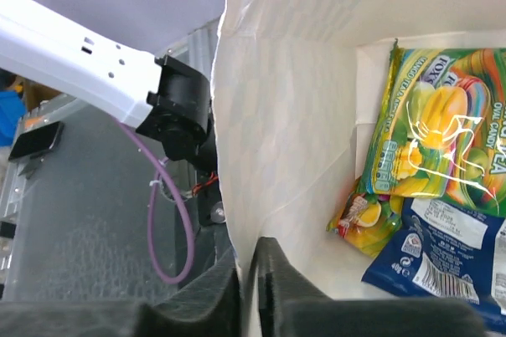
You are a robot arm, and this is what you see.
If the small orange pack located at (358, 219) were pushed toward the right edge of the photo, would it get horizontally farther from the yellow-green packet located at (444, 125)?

no

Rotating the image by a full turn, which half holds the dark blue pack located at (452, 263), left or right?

right

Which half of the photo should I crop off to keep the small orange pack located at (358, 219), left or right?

left

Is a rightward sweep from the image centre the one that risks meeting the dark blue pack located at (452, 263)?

yes

